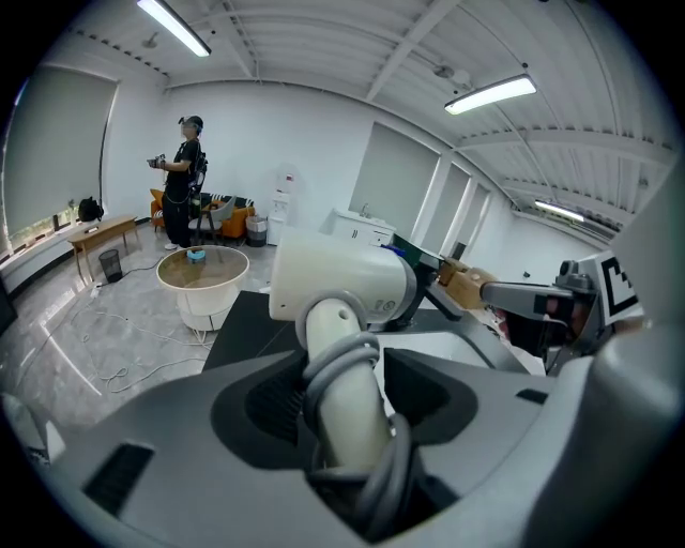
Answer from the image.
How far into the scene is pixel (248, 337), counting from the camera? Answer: 24 centimetres
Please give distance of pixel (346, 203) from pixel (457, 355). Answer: 268 centimetres
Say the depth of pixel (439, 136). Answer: 210 centimetres
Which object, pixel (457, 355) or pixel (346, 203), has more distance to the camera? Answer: pixel (346, 203)
